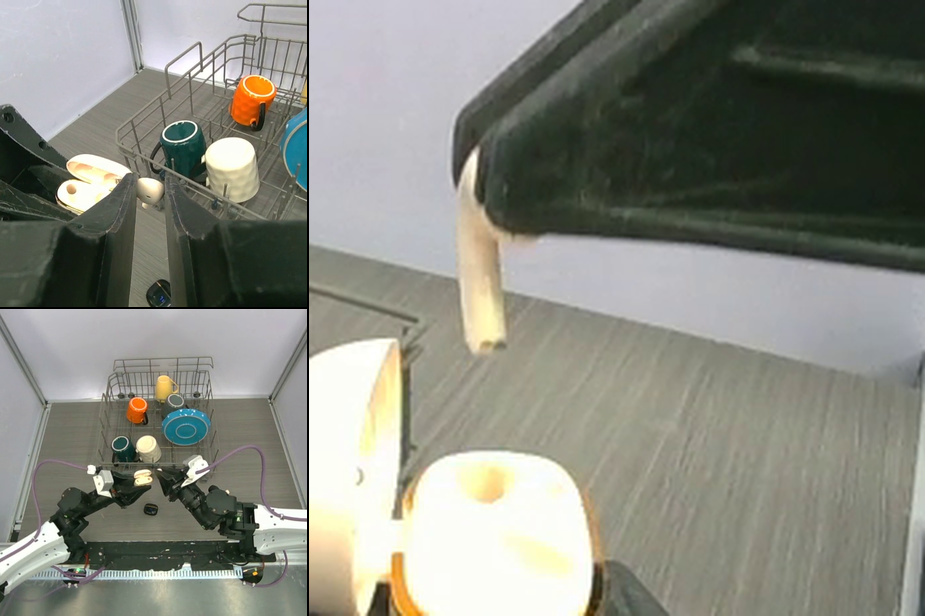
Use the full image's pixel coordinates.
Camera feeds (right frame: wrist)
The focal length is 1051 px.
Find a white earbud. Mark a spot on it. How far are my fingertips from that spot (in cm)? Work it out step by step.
Where the fingertips would meet: pixel (493, 579), depth ≈ 14.9 cm
White earbud: pixel (483, 289), depth ≈ 14.4 cm
Forward = object depth − fingertip depth = 14.4 − 14.9 = -0.5 cm
Right of the fingertips ≈ -0.1 cm
Down from the fingertips ≈ -4.0 cm
Distance = √(forward² + right² + down²) = √((-0.5)² + (-0.1)² + (-4.0)²) = 4.0 cm
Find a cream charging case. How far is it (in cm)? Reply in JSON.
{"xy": [494, 606], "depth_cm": 10.4}
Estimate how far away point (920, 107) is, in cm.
13.7
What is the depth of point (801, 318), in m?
0.795
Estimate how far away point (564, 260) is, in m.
0.820
